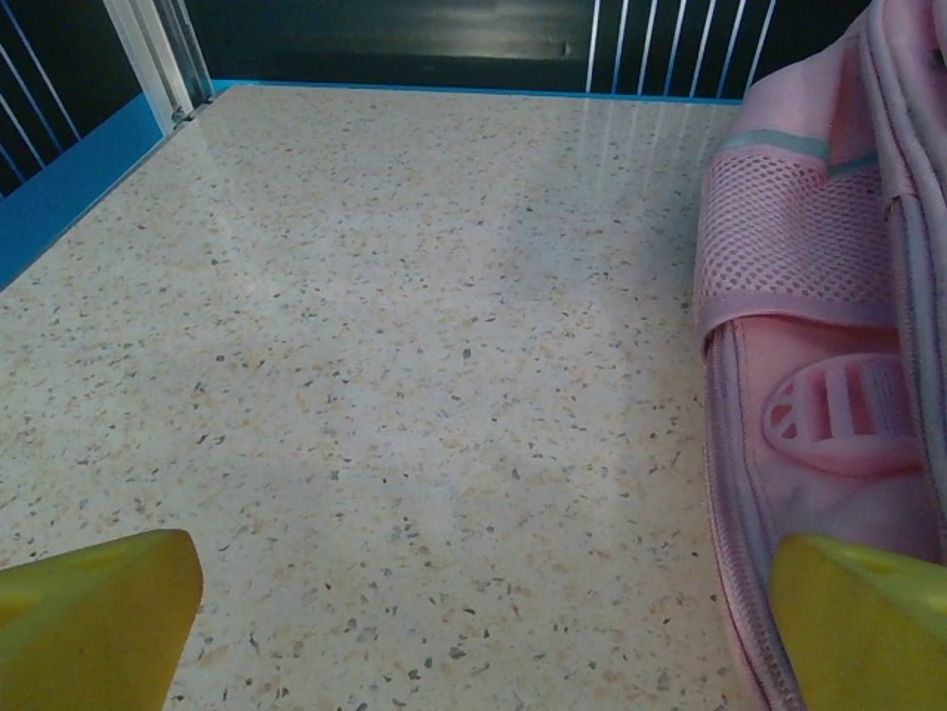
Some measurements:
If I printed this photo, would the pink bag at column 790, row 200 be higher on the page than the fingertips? Yes.
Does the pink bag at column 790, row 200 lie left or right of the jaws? Right.
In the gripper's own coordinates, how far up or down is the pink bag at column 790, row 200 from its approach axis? 0.030 m up.
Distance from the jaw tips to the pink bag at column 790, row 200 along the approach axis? About 0.135 m.
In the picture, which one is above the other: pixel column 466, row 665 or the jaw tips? The jaw tips.
